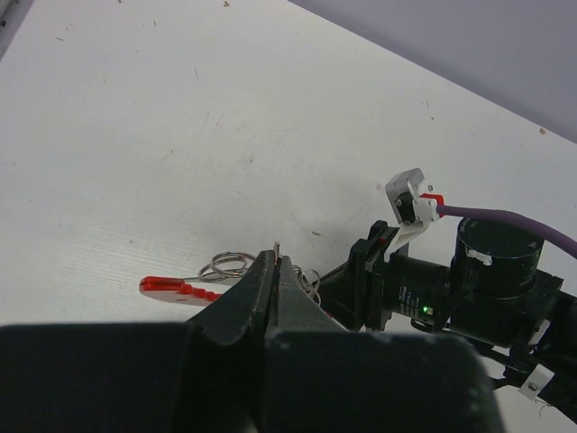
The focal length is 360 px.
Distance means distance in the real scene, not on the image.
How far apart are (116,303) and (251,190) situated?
197mm

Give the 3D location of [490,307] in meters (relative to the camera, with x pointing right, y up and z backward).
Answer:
(0.163, -0.069, -0.279)

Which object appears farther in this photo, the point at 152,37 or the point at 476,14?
the point at 476,14

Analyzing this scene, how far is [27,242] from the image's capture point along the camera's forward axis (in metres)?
0.342

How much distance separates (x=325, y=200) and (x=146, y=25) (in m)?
0.324

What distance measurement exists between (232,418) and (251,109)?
45.3 cm

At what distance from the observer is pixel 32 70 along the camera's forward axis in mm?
386

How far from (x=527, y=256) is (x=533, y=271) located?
0.023 meters

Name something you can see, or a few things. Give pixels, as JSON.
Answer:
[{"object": "keyring", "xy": [176, 289]}, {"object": "purple cable", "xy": [505, 219]}]

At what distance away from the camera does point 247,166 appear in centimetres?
44.9

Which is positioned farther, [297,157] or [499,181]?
[499,181]

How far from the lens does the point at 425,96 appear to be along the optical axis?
60.7 cm

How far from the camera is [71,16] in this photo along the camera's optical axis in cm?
41.8

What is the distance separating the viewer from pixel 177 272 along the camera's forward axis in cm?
38.4

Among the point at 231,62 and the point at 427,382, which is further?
the point at 231,62

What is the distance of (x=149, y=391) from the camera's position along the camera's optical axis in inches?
1.18

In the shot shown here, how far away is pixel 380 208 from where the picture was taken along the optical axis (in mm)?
508

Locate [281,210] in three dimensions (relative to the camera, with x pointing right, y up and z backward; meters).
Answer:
(-0.006, 0.013, -0.450)
